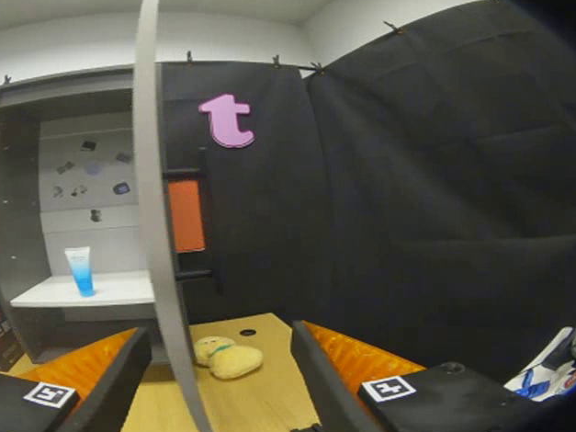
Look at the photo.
Need depth of the tabletop @ [249, 419] from the camera.
A. 104 cm
B. 48 cm
B.
Compute the norm of the vector from the yellow plush toy @ [229, 357] to the tabletop @ [249, 419].
A. 20 cm
B. 63 cm
C. 111 cm
D. 36 cm
A.
Tell me the distance between the camera and the point at [232, 198].
A. 108 cm
B. 426 cm
C. 55 cm
D. 215 cm
A.
which is deeper the point at [61, 414] or the blue tube @ [80, 270]
A. the blue tube @ [80, 270]
B. the point at [61, 414]
A.
As seen in the photo, which lies farther from the camera: the point at [235, 41] or the yellow plush toy @ [229, 357]?
A. the yellow plush toy @ [229, 357]
B. the point at [235, 41]
B.
